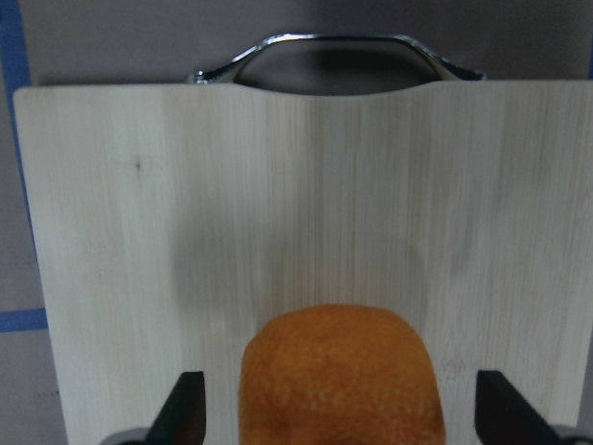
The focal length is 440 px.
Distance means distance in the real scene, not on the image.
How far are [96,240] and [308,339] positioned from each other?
9.5cm

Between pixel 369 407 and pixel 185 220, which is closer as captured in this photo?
pixel 369 407

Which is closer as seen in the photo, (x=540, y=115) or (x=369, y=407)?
(x=369, y=407)

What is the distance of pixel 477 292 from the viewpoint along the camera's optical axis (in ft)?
0.636

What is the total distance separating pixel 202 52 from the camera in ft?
0.556

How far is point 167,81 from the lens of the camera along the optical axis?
6.74 inches

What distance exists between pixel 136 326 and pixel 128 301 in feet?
0.038

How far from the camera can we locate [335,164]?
0.177 metres

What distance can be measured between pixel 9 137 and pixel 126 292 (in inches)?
2.97

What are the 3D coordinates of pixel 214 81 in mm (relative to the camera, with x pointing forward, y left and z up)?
(171, 32, 54)

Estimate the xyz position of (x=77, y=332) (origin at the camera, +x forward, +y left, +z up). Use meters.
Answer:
(0.187, 0.092, -0.046)

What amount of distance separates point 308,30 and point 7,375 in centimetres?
19.6

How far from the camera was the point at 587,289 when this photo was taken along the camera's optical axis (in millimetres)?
198

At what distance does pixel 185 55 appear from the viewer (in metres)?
0.169

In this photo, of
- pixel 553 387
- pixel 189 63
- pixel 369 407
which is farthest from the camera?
pixel 553 387

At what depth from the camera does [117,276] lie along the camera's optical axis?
183mm

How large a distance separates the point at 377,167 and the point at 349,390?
8.7 centimetres

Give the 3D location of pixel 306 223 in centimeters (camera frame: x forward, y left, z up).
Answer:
(18.2, -0.4, -0.1)

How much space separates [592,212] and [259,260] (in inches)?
5.70

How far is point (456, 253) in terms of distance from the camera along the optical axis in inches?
7.44

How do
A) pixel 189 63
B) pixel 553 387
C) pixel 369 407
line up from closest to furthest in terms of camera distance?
pixel 369 407 → pixel 189 63 → pixel 553 387

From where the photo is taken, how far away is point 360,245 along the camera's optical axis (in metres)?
0.185

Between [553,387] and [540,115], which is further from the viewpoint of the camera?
[553,387]
